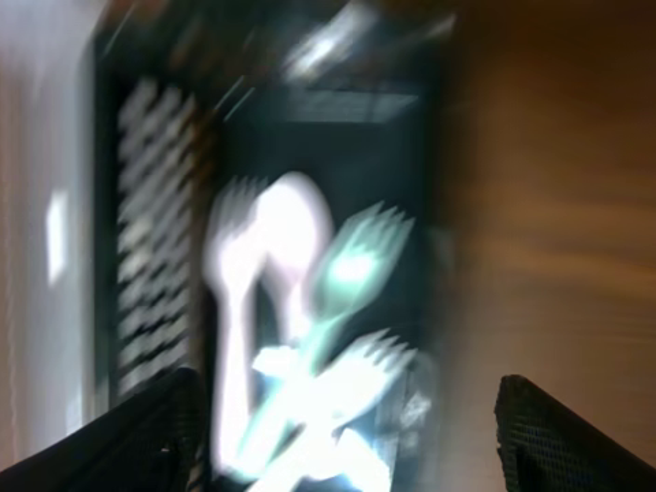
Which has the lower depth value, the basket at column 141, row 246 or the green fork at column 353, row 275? The basket
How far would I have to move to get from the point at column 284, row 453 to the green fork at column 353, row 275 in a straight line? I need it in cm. 10.7cm
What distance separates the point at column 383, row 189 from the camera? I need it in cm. 22.7cm
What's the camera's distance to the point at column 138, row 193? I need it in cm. 18.8cm
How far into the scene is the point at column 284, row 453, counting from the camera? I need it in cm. 24.7cm
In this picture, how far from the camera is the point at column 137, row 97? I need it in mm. 179mm
